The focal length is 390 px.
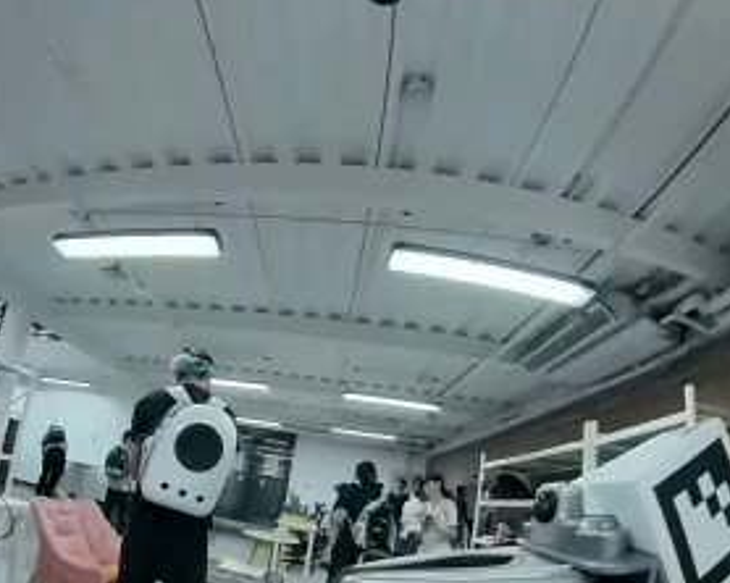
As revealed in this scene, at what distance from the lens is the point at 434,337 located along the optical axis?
4.203m

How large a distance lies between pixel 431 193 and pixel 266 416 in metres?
3.455

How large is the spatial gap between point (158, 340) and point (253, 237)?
7.002 feet

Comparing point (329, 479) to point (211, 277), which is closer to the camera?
point (211, 277)

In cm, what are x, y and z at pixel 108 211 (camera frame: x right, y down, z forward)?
(-172.6, -68.9, 255.1)

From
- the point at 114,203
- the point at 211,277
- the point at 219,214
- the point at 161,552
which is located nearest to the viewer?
the point at 161,552

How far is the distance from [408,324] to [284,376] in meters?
1.685

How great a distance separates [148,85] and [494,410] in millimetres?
5082

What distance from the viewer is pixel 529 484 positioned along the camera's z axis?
4603 mm

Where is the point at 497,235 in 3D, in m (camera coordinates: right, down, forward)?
(0.863, -0.382, 2.864)

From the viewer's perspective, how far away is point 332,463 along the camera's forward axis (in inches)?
189.66

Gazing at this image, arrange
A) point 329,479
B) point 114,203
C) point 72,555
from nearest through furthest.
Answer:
point 72,555, point 114,203, point 329,479

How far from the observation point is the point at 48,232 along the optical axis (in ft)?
8.872

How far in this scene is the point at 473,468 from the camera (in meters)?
5.125

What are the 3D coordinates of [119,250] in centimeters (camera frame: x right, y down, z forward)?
(-155.5, -36.4, 238.1)

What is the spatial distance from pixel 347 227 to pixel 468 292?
4.092 ft

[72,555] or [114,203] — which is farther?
[114,203]

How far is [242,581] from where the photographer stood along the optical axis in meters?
1.695

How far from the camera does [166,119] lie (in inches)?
78.94

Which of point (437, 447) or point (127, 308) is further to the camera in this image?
point (437, 447)

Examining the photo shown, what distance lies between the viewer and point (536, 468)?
4.257 meters

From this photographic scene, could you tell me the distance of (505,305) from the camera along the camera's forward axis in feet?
12.116

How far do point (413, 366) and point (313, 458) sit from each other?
168.0cm
